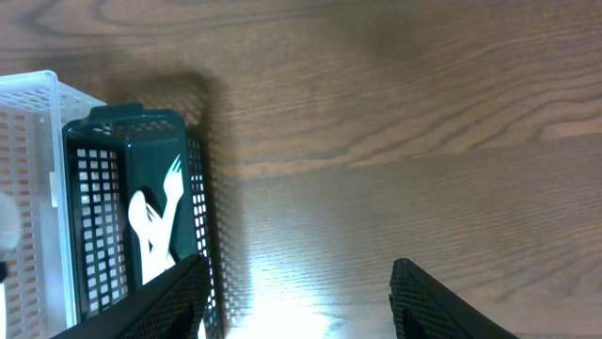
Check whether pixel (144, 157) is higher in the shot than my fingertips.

Yes.

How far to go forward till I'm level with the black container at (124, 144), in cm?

28 centimetres more.

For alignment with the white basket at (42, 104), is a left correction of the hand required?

yes

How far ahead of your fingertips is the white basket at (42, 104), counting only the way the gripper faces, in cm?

It's 28 centimetres.

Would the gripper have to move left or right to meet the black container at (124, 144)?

Should be left.

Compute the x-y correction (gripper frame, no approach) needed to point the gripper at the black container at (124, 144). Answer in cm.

The gripper should go 22 centimetres left and 6 centimetres down.

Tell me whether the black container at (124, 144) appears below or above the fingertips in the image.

In the image, the black container at (124, 144) is above the fingertips.

